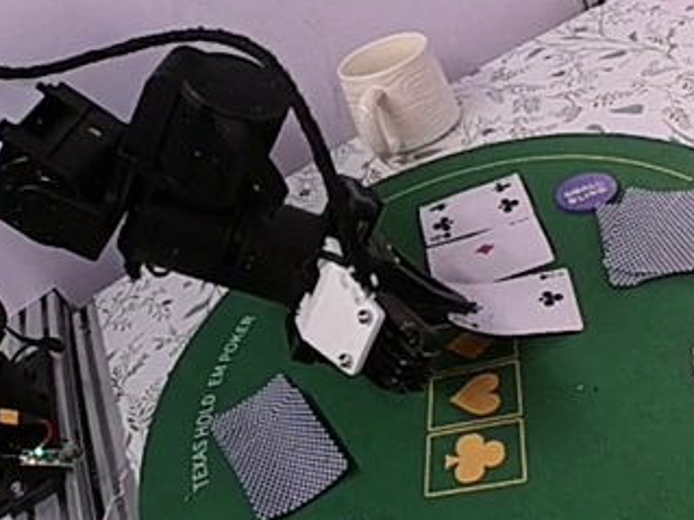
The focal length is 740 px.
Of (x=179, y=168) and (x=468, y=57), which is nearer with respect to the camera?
(x=179, y=168)

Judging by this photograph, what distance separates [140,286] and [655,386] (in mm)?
492

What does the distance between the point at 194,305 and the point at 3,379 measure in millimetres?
176

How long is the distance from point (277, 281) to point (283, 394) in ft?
0.356

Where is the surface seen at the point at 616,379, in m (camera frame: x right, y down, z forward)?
(0.151, 0.065, 0.393)

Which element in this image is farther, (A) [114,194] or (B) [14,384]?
(B) [14,384]

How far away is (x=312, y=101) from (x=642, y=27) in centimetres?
36.9

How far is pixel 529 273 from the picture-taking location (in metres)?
0.490

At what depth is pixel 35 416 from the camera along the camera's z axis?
540mm

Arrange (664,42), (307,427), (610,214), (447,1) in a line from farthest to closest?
(447,1) > (664,42) > (610,214) > (307,427)

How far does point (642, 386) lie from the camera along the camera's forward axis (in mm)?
381

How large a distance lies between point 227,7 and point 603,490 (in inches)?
23.24

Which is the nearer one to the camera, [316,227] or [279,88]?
[279,88]

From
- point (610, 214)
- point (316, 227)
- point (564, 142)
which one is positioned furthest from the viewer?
point (564, 142)

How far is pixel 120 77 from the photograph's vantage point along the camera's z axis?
0.711m

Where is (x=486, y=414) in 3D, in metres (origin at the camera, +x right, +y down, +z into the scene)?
(0.080, 0.087, 0.411)

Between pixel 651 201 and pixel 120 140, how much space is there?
0.348 m

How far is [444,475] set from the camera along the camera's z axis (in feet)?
1.272

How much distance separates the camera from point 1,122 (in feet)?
1.168

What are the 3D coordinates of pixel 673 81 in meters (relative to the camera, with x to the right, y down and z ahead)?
(0.295, -0.164, 0.617)

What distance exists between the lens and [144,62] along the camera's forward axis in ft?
2.343

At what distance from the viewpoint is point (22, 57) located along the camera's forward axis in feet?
2.184

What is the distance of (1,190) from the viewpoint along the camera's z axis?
1.222 ft
